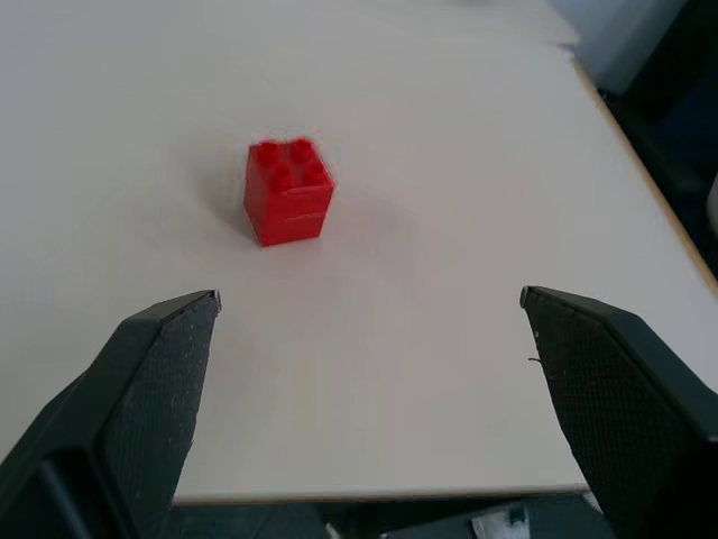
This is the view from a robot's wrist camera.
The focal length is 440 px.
Pixel column 603, row 504 is how far from the camera?
0.072 metres.

Compare pixel column 404, row 482 with pixel column 138, row 523: which one is closer to the camera?
Pixel column 138, row 523.

Measure the straight-line distance from pixel column 177, row 349 to pixel column 404, row 482.
0.120 metres.

Estimate depth: pixel column 169, row 310.
0.081 metres.

Measure the straight-line distance from pixel column 169, row 310 to pixel column 603, row 504.
0.081 metres.

